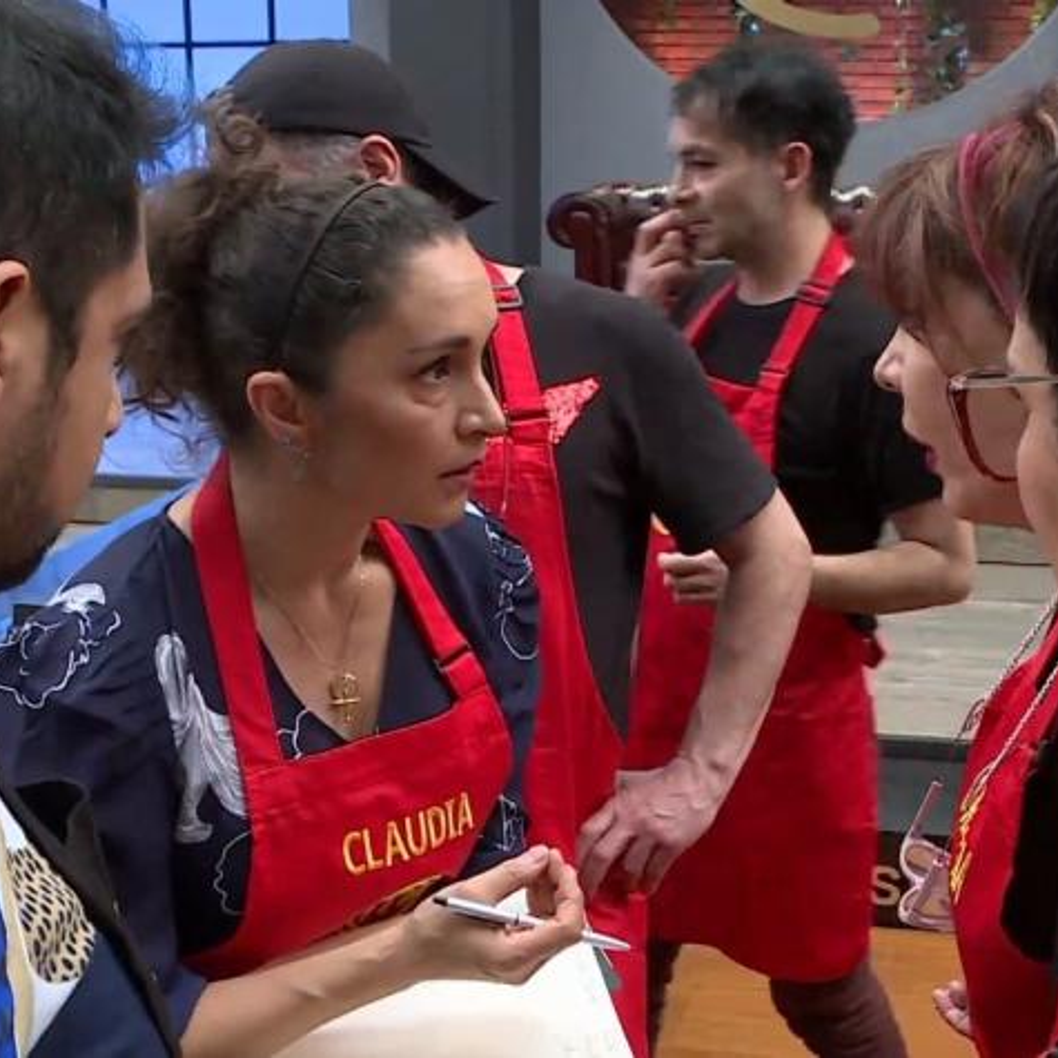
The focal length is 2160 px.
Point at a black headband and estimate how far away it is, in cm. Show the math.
Position in the image: (312, 255)
Edges: (279, 361), (364, 181)
Size in pixels = √((364 - 279)² + (361 - 181)²) = 199 px
True size ≈ 13.3 cm
Depth = focal length · true size / size in pixels = 2160 · 13.3 / 199 = 144.4 cm
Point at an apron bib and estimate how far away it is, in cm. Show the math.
Position in the image: (800, 745)
Edges: (733, 283), (780, 978)
Size in pixels = √((780 - 733)² + (978 - 283)²) = 697 px
True size ≈ 66.7 cm
Depth = focal length · true size / size in pixels = 2160 · 66.7 / 697 = 206.7 cm
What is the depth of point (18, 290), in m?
0.979
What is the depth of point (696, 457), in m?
1.700
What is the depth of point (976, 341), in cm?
136.2
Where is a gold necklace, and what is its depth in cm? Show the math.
Position in the image: (337, 671)
Edges: (255, 573), (355, 729)
Size in pixels = √((355 - 255)² + (729 - 573)²) = 185 px
True size ≈ 12.3 cm
Depth = focal length · true size / size in pixels = 2160 · 12.3 / 185 = 143.6 cm
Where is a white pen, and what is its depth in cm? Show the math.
Position in the image: (522, 921)
Edges: (435, 900), (631, 947)
Size in pixels = √((631 - 435)² + (947 - 900)²) = 202 px
True size ≈ 12.2 cm
Depth = focal length · true size / size in pixels = 2160 · 12.2 / 202 = 130.5 cm
